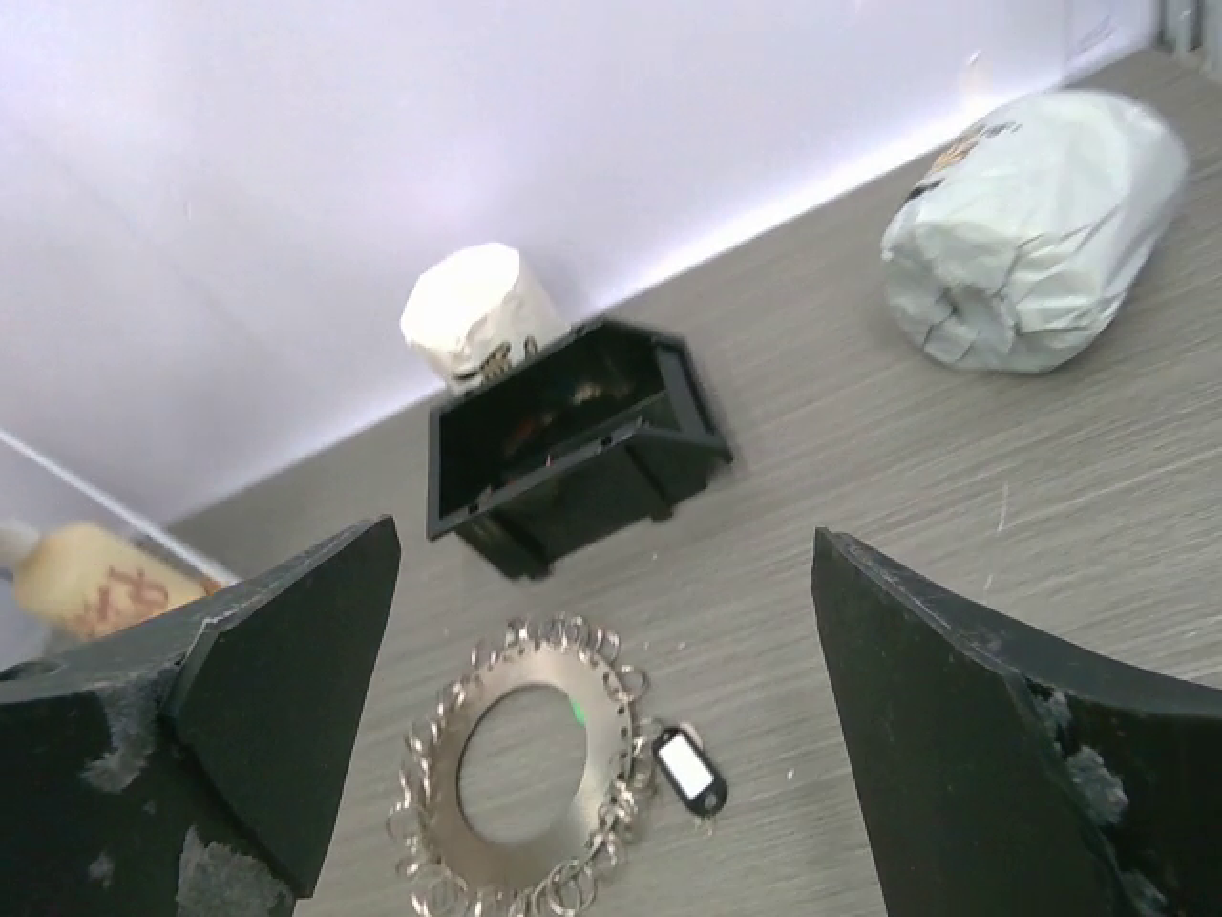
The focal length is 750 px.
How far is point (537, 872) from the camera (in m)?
0.365
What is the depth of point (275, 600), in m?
0.101
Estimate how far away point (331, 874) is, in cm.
42.2
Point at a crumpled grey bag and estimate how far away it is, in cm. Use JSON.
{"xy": [1032, 230], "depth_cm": 33.9}
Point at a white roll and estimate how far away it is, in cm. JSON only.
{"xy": [480, 316], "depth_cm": 51.4}
